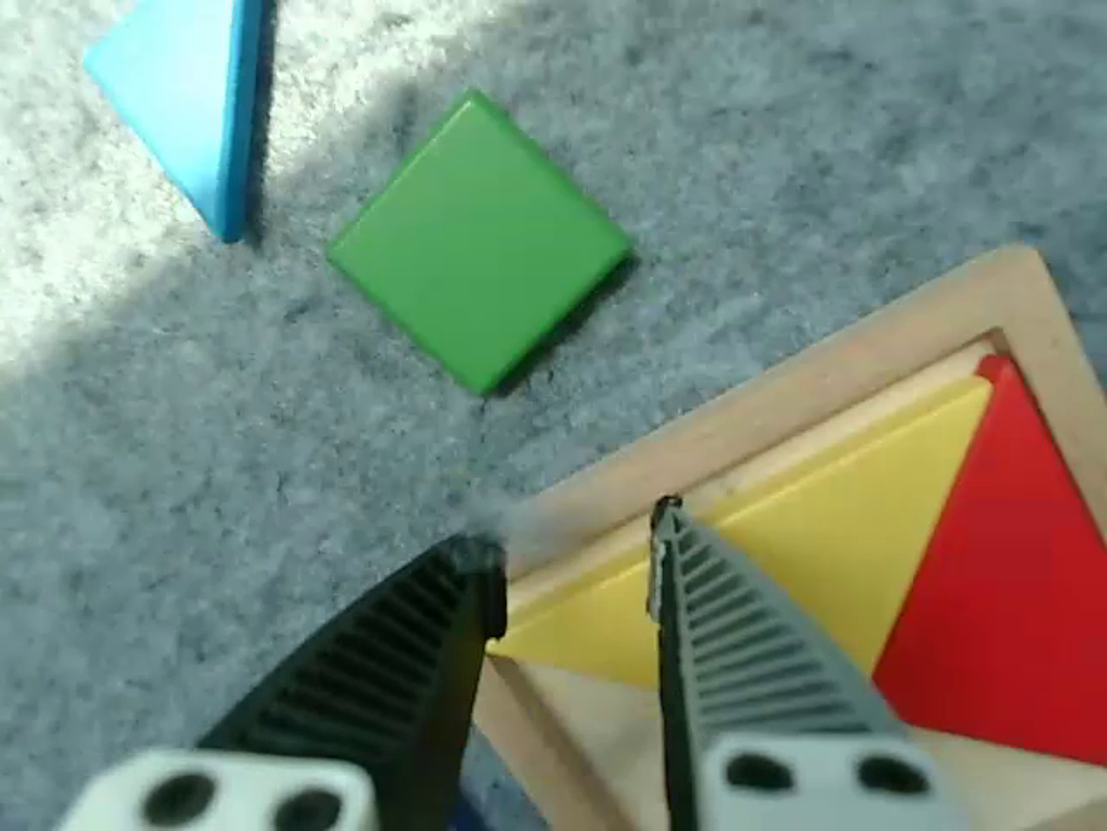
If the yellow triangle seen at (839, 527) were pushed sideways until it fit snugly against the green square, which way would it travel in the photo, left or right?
left
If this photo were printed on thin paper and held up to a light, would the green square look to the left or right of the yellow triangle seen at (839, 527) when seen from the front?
left
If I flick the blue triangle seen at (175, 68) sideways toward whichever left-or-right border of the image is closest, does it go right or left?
left
